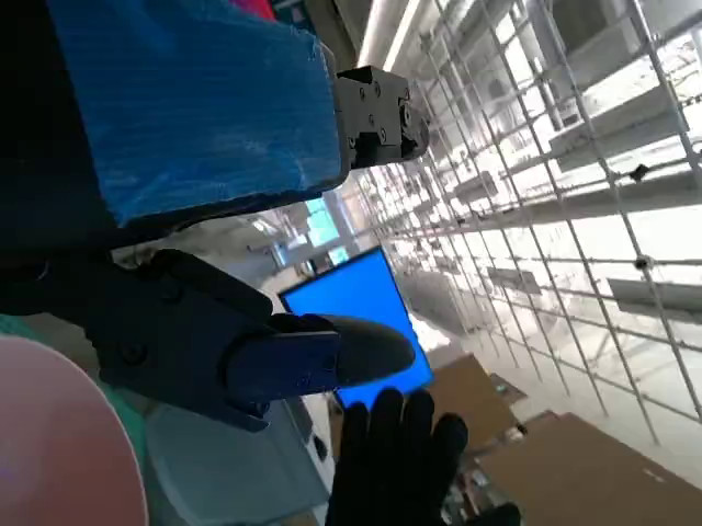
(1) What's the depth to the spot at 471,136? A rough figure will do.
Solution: 4.5m
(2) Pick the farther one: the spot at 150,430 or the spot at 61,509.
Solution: the spot at 150,430
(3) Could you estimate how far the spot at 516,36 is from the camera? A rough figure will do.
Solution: 3.2m
